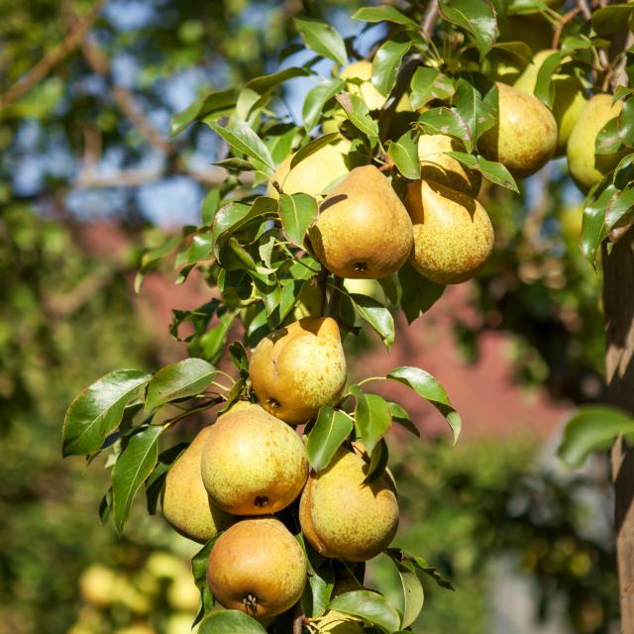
What is the distance between the camera and the ripe pear @ (363, 227)? Give it in cm. Round it. Leave out the unit.
=> 87
What is the distance between the camera and the green leaf @ (133, 472)? Give it in cm. Round it. Leave out the unit.
=> 92
What is the distance between the camera and the cluster of pears @ (278, 477)? Give it in cm. Round it. Leave out the unit.
=> 87
